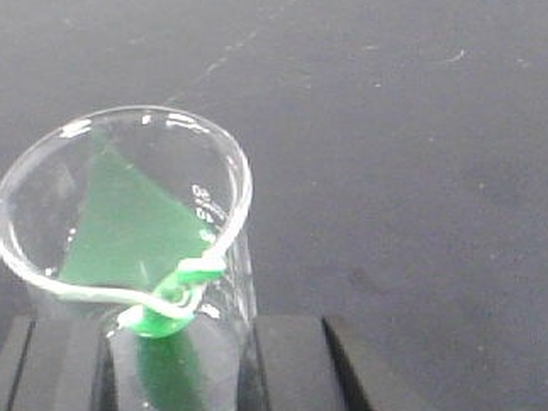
| depth of the point at column 48, row 0 | 0.320 m |
| line length the black counter at column 482, row 28 to the green spoon at column 173, row 291 | 0.154 m |
| 3D dist the point at column 141, row 58 to the point at column 201, row 340 | 0.126 m |
| farther from camera (the green spoon at column 173, row 291 vs the black counter at column 482, row 28) | the black counter |
